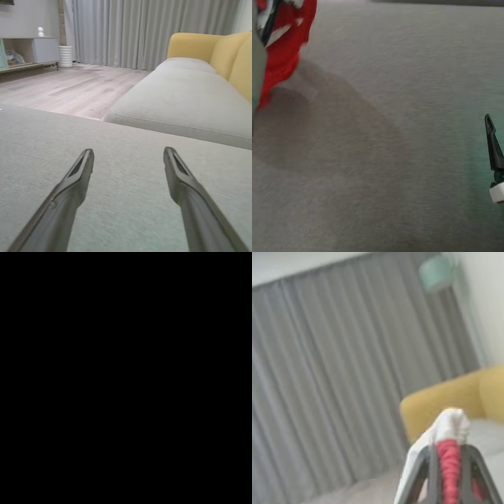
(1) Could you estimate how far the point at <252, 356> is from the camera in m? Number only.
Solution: 3.70
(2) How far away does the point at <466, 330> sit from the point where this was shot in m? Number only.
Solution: 3.68
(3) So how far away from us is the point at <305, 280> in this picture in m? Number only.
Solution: 3.74
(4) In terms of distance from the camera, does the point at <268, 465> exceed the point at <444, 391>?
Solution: Yes
